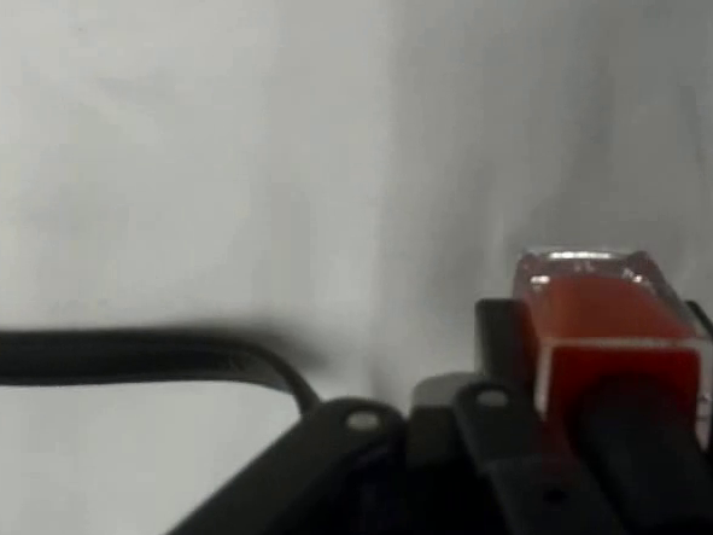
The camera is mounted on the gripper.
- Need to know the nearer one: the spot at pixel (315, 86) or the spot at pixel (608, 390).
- the spot at pixel (608, 390)
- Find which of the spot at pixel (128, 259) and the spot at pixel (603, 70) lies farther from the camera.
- the spot at pixel (128, 259)
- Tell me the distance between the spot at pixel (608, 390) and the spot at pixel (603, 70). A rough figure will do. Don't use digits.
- eight centimetres
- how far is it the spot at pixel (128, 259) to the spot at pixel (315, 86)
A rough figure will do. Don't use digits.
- six centimetres
